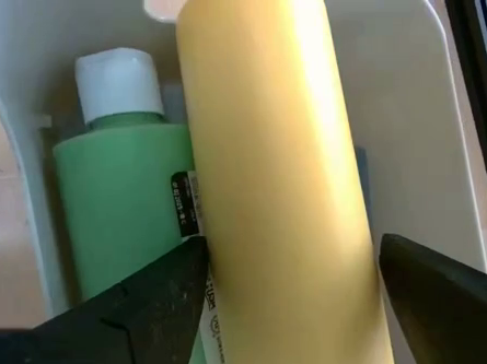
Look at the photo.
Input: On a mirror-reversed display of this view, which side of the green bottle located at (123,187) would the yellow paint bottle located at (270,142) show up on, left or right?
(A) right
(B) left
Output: B
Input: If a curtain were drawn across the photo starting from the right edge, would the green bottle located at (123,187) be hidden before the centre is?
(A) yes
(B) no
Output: B
